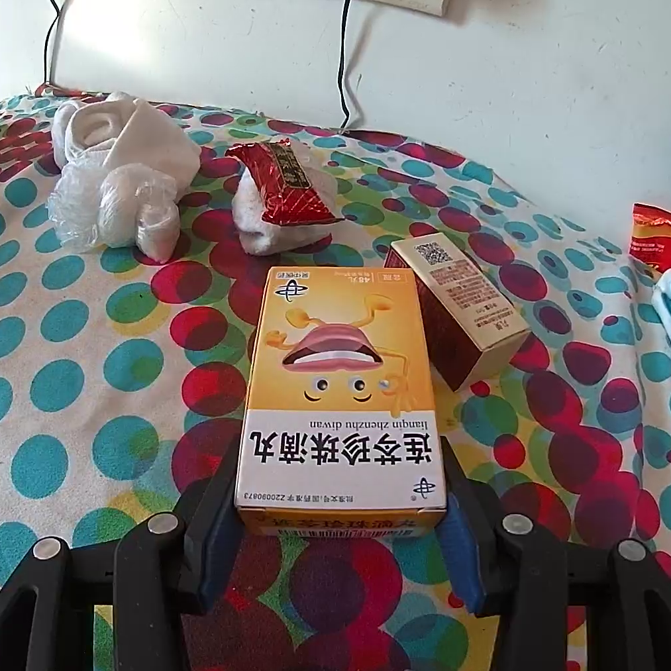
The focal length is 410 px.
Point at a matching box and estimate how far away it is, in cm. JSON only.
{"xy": [341, 397], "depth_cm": 10.8}
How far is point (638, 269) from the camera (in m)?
0.253
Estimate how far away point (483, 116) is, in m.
0.257
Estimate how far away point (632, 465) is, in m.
0.128
